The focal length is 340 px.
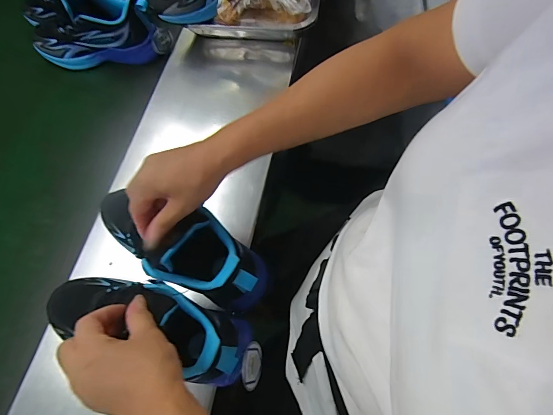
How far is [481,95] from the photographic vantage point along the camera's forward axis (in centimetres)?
17.7

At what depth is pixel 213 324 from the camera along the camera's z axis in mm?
360

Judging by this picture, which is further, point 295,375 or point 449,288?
point 295,375

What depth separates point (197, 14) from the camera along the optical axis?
55.9 centimetres

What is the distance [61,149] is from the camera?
625 millimetres

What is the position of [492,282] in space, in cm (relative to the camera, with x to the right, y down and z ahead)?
(10.1, 3.4, 15.1)

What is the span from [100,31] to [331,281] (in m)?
0.591

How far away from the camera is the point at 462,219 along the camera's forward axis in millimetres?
167

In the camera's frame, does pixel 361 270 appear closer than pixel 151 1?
Yes

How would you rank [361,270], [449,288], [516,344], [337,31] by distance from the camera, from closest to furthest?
[516,344], [449,288], [361,270], [337,31]

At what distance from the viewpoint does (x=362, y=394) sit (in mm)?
252

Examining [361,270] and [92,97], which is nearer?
[361,270]

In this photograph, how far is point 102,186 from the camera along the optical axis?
1.985 ft

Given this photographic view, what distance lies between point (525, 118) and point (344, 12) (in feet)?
2.684

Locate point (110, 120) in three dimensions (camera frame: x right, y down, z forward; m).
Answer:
(-0.307, -0.165, 0.650)

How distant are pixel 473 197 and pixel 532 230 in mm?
31

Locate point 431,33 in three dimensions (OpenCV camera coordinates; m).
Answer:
(0.128, -0.143, 0.259)

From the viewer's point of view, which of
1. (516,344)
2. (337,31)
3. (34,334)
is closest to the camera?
(516,344)

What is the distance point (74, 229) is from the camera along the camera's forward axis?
564mm

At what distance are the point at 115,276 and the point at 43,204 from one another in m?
0.213

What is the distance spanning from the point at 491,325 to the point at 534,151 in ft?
0.265

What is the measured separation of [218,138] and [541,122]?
250mm

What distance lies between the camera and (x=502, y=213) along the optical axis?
5.95 inches
